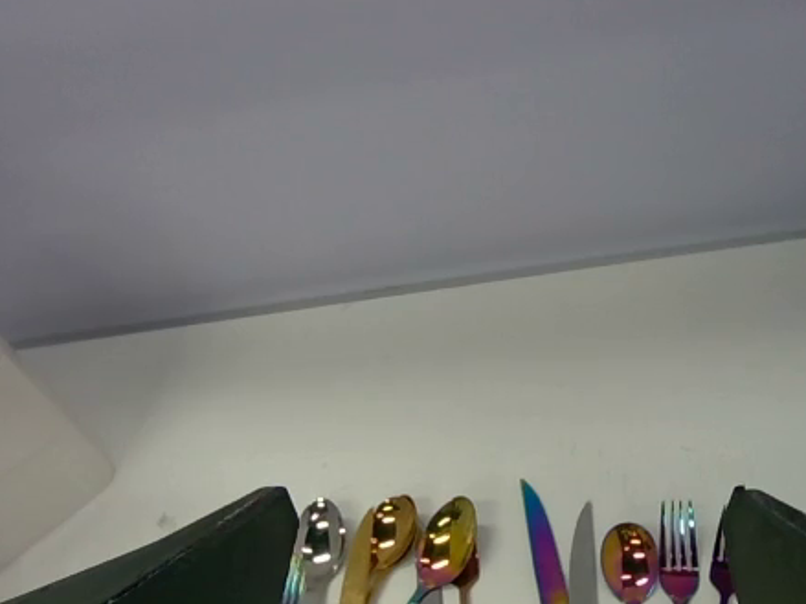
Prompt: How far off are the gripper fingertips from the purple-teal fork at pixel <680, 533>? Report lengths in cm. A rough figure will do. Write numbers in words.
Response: thirty-eight centimetres

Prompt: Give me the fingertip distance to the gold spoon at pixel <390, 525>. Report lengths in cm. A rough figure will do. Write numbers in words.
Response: forty centimetres

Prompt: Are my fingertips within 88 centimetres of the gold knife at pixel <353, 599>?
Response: yes

